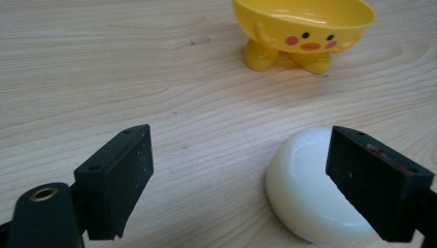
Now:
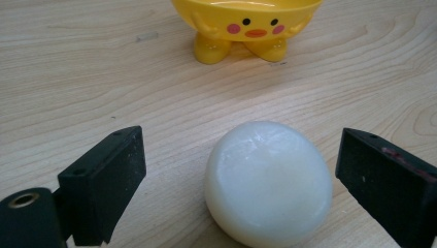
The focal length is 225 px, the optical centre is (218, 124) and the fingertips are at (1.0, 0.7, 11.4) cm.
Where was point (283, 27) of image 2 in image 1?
[336, 43]
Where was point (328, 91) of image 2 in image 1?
[368, 105]
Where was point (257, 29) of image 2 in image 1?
[313, 43]
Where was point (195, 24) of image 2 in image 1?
[255, 33]
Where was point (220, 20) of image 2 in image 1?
[280, 31]
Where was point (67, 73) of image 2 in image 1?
[130, 69]
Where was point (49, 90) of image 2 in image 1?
[115, 83]
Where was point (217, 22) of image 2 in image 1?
[278, 33]
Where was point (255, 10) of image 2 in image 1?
[315, 26]
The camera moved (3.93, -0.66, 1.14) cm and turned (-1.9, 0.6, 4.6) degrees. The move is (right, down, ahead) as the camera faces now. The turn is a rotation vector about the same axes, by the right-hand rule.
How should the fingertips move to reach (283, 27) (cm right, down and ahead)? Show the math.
In image 1: (336, 43)
Lens distortion: small
Without the rotation = (336, 43) rotated by (1.9, -0.6, -4.6) degrees = (327, 26)
Disparity in x = 327 - 283 = 44 px
Pixels from centre = 327 - 218 = 109 px
Depth = (focal length × move right - pixels from centre × move ahead) / disparity = (225 × 3.93 - 109 × 1.14) / 44 = (884.25 - 124.26) / 44 = 759.99 / 44 = 17.3 cm
Right of the camera = (x - centre x) × depth / focal length = (283 - 218) × 17.3 / 225 = 5.0 cm
Down from the camera = (y - centre y) × depth / focal length = (27 - 124) × 17.3 / 225 = -7.5 cm
Offset = (right, down, depth) - fingertips = (5.0, -7.5, 17.3) - (1.0, 0.7, 11.4) = (4.0, -8.2, 5.9) cm
If I closed now, would that point be between the fingertips? no
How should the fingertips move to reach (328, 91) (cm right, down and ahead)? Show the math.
In image 1: (368, 105)
Lens distortion: small
Without the rotation = (368, 105) rotated by (1.9, -0.6, -4.6) degrees = (363, 86)
Disparity in x = 363 - 328 = 35 px
Pixels from centre = 363 - 218 = 145 px
Depth = (focal length × move right - pixels from centre × move ahead) / disparity = (225 × 3.93 - 145 × 1.14) / 35 = (884.25 - 165.3) / 35 = 718.95 / 35 = 20.5 cm
Right of the camera = (x - centre x) × depth / focal length = (328 - 218) × 20.5 / 225 = 10.0 cm
Down from the camera = (y - centre y) × depth / focal length = (91 - 124) × 20.5 / 225 = -3.0 cm
Offset = (right, down, depth) - fingertips = (10.0, -3.0, 20.5) - (1.0, 0.7, 11.4) = (9.0, -3.7, 9.1) cm
If I closed now, would that point be between the fingertips? no
